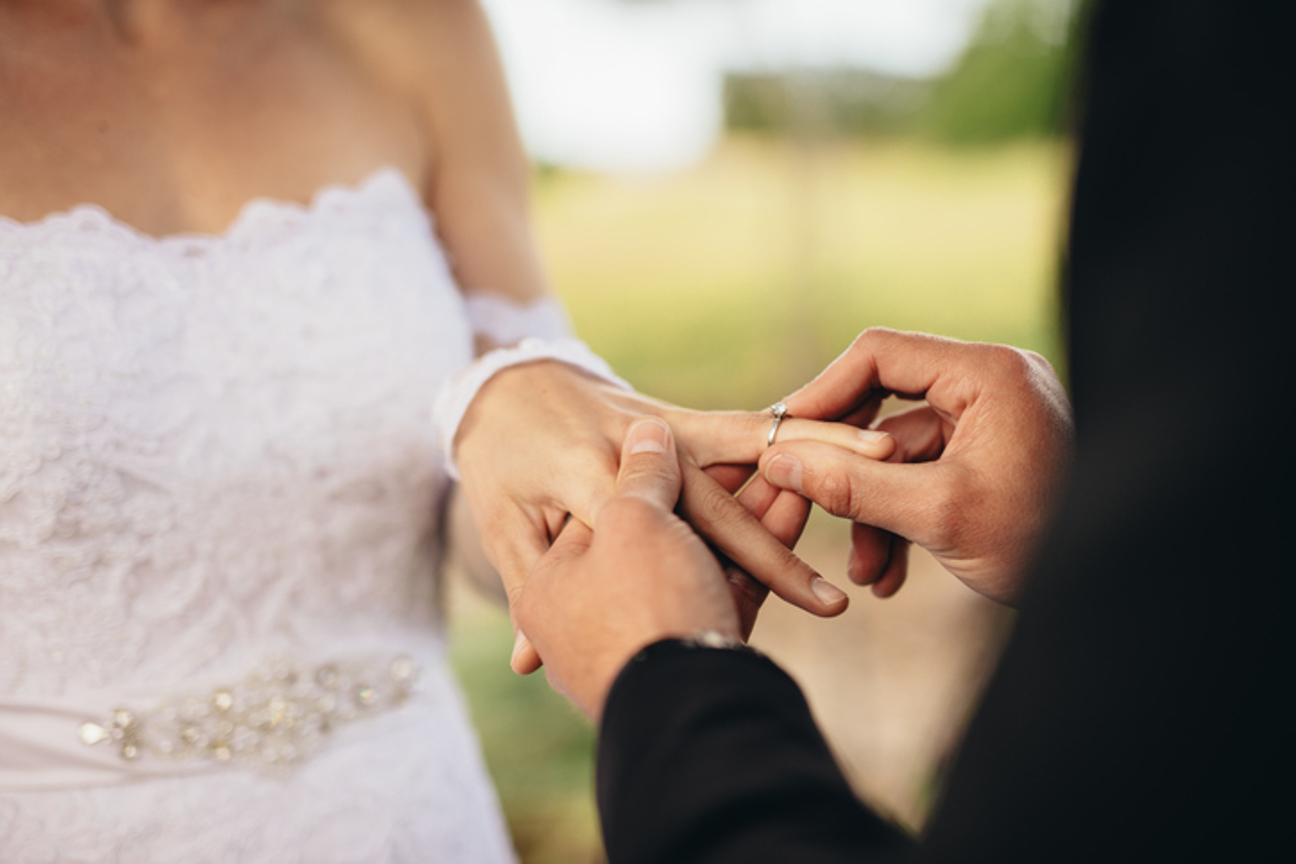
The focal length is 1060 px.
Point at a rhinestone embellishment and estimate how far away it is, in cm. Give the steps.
Position in the image: (258, 714)
Edges: (83, 743), (416, 682)
Size in the image = sqrt((416 - 83)^2 + (743 - 682)^2) = 339 px
Physical size ≈ 17.0 cm
Depth = focal length * physical size / size in the image = 1060 * 17.0 / 339 = 53.2 cm
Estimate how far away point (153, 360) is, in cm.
49.6
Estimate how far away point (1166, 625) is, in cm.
25.2
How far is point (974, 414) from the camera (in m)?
0.445
